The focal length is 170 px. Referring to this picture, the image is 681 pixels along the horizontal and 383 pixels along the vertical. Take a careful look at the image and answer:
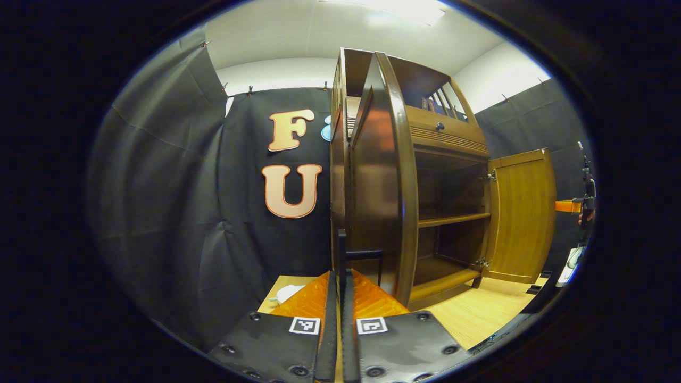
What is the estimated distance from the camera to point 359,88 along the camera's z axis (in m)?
0.767

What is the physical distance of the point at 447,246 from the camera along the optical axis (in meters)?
0.707

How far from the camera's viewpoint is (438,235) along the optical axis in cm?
78.6

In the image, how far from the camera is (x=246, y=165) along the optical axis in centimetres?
91.8

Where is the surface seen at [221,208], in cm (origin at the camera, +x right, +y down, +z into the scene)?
(-67.6, 10.4, 80.0)

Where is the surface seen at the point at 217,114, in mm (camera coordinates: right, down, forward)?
(-815, -596, 802)

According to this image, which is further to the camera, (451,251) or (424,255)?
(424,255)

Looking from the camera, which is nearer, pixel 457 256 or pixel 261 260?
pixel 457 256

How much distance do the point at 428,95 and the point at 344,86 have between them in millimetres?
675

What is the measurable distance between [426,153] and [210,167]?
3.451 ft

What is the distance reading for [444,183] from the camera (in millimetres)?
753

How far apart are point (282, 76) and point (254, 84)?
0.242 meters

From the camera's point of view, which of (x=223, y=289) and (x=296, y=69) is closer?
(x=223, y=289)

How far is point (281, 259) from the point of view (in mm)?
938

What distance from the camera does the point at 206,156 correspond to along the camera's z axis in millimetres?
746

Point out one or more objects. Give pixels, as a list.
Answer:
- pale wooden floor (479, 313)

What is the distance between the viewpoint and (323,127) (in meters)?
0.958

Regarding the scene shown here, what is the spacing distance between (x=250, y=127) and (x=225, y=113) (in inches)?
11.31
